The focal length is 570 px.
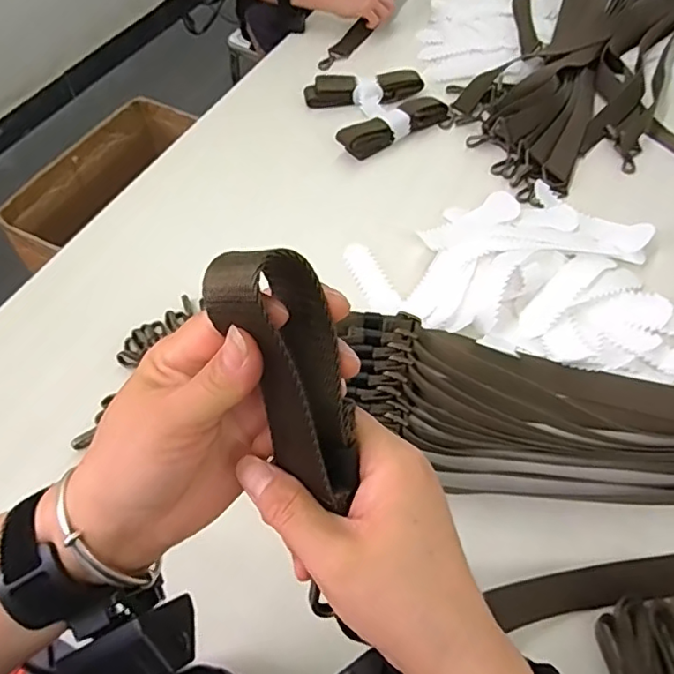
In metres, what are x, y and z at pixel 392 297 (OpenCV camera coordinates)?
(0.071, -0.050, 0.731)

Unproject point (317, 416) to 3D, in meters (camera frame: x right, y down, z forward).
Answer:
(-0.008, 0.032, 0.230)

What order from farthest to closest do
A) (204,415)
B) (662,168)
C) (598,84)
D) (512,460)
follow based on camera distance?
(598,84), (662,168), (512,460), (204,415)

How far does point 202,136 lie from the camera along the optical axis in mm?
901

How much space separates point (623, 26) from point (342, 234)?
71.0cm

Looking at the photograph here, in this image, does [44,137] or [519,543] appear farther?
[44,137]

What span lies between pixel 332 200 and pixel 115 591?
2.150 feet

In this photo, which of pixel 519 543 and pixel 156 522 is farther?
pixel 519 543

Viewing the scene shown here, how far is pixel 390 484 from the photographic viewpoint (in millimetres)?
228

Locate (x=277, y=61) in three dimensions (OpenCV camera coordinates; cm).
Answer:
(-11.0, -50.9, 104.6)

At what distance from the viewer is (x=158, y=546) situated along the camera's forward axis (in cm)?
25.6

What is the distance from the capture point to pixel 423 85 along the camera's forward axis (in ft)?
3.13

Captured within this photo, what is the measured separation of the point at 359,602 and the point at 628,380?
1.793ft

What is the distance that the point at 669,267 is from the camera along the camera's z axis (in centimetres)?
76.5

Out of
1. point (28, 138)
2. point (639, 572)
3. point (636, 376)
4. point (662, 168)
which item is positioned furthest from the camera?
point (28, 138)

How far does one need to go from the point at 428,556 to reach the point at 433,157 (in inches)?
30.52

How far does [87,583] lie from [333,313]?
0.553 feet

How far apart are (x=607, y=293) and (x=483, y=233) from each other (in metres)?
0.17

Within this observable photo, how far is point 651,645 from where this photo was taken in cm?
47.7

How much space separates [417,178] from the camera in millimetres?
861

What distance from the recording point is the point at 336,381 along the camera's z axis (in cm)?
22.6

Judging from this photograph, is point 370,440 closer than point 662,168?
Yes

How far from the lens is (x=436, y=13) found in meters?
1.11
